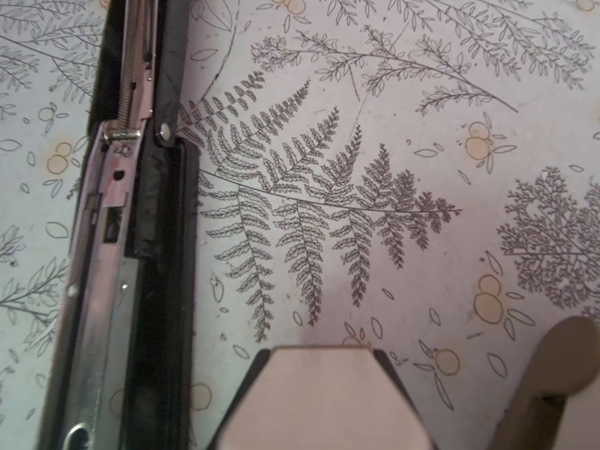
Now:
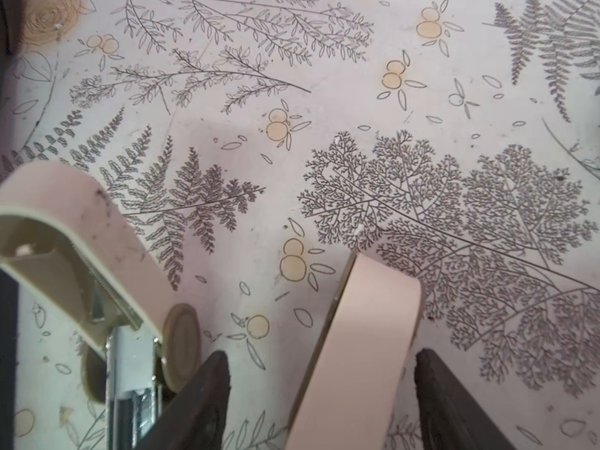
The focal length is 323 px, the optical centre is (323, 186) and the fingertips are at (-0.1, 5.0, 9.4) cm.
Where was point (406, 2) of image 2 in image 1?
out of view
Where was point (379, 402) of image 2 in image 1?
out of view
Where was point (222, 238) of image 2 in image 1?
[412, 255]
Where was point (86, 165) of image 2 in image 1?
[268, 136]
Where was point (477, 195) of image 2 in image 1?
out of view
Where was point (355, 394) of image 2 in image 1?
out of view
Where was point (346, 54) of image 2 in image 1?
[560, 76]
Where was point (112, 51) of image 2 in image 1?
[298, 12]
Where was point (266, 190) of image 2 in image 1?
[462, 213]
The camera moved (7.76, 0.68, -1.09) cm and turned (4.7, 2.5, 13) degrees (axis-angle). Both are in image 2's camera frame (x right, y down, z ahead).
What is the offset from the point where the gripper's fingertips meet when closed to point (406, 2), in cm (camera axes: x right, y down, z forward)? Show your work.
Match in image 1: out of view, so can't triangulate
Depth ≈ 17.6 cm
Right of the camera ≈ 4.6 cm
Down from the camera ≈ -9.4 cm
Offset = (right, down, depth) - fingertips = (4.6, -9.4, 17.6) - (-0.1, 5.0, 9.4) = (4.7, -14.4, 8.2) cm
Would the fingertips close on that exact spot? no
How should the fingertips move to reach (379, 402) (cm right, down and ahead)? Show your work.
Match in image 1: out of view, so can't triangulate
Depth ≈ 8.3 cm
Right of the camera ≈ 1.4 cm
Down from the camera ≈ 5.2 cm
Offset = (right, down, depth) - fingertips = (1.4, 5.2, 8.3) - (-0.1, 5.0, 9.4) = (1.5, 0.2, -1.1) cm
Would the fingertips close on that exact spot? yes
